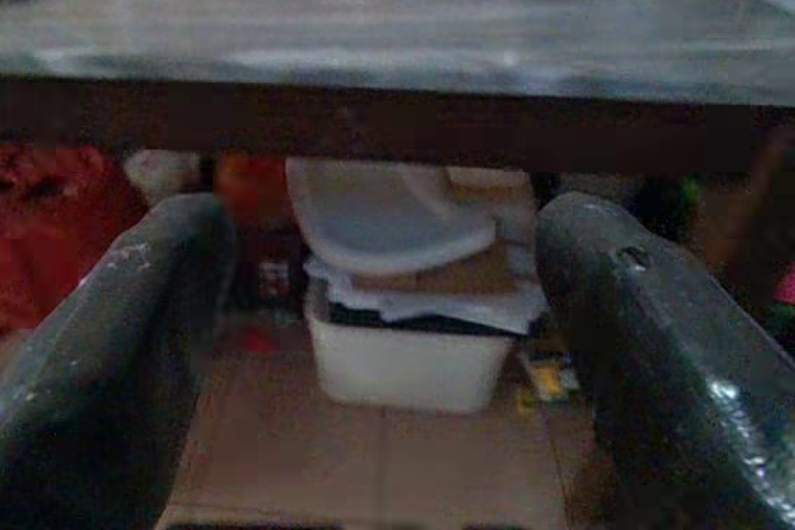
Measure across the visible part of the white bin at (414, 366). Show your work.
Actual size ≈ 29.4 cm
Edge pixels: (313, 336), (492, 390)
Size in pixels = sqrt((492 - 313)^2 + (390 - 336)^2) = 187 px
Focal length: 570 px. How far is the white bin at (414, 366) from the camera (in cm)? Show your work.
Depth = focal length * actual size / size in pixels = 570 * 29.4 / 187 = 89.6 cm
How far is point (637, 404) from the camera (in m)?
0.068
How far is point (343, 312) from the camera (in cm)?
83.1
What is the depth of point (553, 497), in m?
0.829
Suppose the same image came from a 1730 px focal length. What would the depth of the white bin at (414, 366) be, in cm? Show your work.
Depth = focal length * actual size / size in pixels = 1730 * 29.4 / 187 = 272.0 cm
